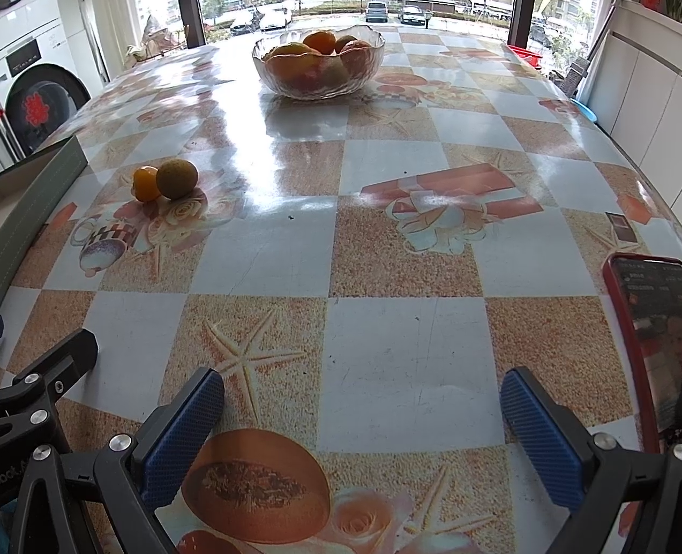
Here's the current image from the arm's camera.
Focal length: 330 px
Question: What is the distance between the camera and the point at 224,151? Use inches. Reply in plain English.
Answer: About 9 in.

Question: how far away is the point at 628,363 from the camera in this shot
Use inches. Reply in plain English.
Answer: About 4 in from the camera.

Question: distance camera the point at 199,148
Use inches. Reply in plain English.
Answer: The camera is 9 in from the point at 199,148.

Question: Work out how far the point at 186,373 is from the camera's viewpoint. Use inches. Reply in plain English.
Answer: Close to 5 in.

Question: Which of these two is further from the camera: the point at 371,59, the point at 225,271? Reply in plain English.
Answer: The point at 371,59 is the farther one.

